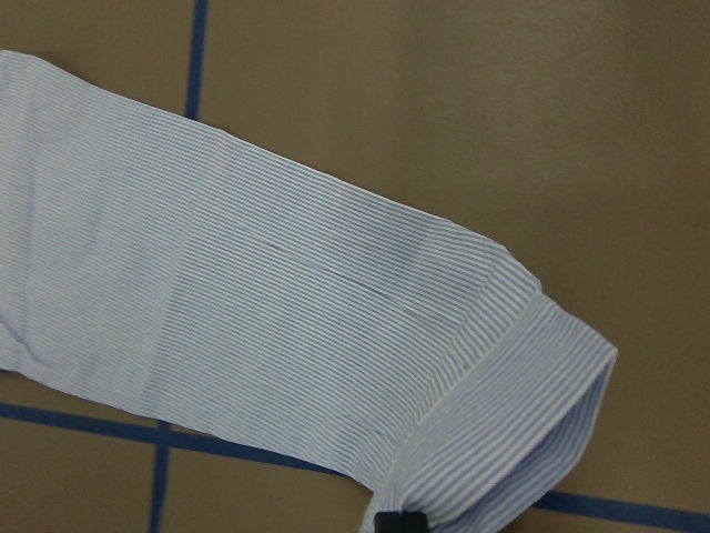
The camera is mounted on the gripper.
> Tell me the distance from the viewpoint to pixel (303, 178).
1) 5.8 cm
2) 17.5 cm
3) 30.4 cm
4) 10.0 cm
3)
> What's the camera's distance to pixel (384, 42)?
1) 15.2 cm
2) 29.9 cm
2)
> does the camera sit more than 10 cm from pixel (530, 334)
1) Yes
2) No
1)
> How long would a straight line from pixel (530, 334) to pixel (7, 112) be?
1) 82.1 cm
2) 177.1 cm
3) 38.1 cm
3)
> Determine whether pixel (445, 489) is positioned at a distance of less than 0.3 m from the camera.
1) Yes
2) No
1)
